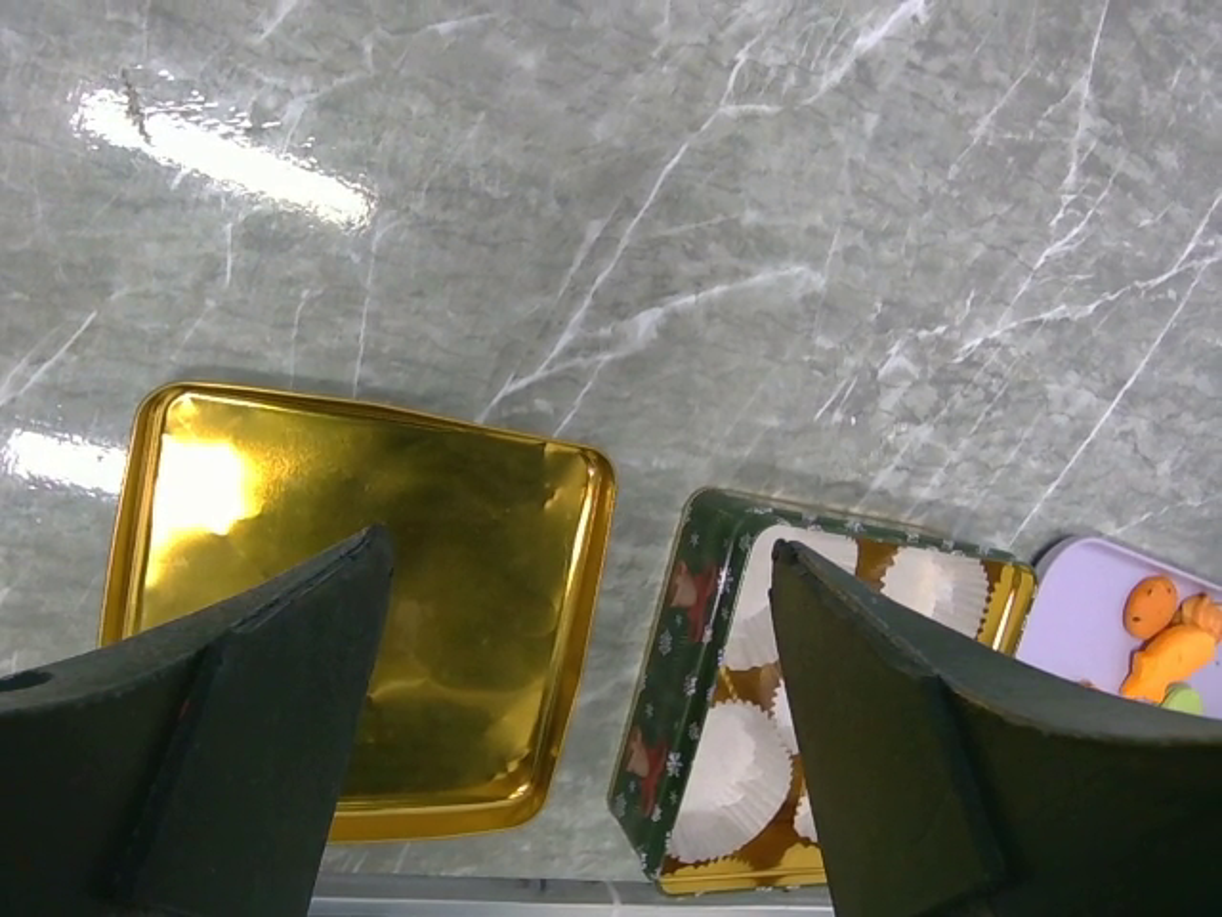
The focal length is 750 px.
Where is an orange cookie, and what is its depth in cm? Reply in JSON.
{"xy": [1152, 602], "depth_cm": 46.8}
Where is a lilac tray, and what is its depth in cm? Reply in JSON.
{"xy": [1075, 639], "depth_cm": 45.7}
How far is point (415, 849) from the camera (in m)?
0.327
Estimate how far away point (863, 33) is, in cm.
32.6
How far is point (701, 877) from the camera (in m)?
0.335
